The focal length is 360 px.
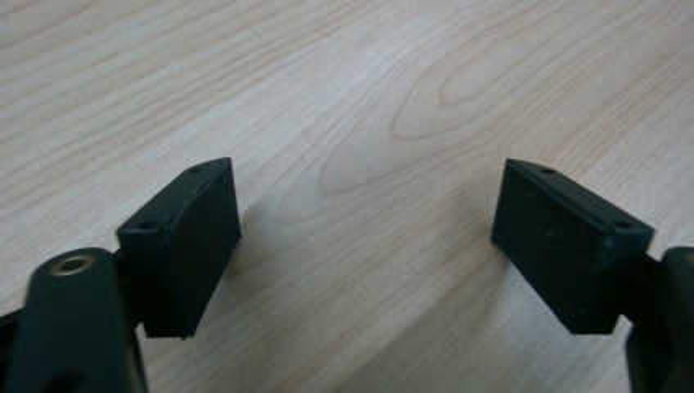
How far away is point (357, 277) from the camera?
0.323 ft

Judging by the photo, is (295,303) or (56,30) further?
(56,30)

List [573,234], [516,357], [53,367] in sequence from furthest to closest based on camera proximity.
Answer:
[516,357], [573,234], [53,367]

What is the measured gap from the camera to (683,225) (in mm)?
106

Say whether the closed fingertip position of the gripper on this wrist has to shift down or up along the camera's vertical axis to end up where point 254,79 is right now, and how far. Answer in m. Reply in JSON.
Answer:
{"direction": "up", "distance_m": 0.036}

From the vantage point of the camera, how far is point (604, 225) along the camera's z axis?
64 millimetres

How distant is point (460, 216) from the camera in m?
0.105

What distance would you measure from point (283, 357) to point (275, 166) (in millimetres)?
55

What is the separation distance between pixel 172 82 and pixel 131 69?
0.053 ft

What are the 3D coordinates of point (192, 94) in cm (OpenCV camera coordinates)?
(-5.2, -3.5, 11.9)

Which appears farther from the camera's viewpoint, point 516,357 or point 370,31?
point 370,31

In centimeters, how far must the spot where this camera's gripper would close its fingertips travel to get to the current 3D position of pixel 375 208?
0.9

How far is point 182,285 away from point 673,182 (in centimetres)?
14.2

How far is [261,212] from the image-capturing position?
0.343ft

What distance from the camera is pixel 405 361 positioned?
0.091 metres

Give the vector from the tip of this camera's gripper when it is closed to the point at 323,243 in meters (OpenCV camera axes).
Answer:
(-0.012, 0.018, -0.006)

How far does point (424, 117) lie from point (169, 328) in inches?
3.68

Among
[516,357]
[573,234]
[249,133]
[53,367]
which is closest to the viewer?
[53,367]

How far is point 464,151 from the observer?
113 millimetres

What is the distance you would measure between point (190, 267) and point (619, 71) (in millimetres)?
152

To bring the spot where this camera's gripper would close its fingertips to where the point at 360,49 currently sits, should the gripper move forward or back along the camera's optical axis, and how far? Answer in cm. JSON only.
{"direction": "forward", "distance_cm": 2.0}

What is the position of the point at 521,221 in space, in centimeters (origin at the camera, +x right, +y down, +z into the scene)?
(4.1, 0.6, 8.4)

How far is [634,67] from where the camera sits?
0.127 m

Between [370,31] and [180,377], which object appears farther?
[370,31]

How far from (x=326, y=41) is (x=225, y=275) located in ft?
0.288

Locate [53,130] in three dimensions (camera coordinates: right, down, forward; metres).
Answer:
(-0.095, -0.021, 0.113)

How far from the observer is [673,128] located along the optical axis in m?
0.118
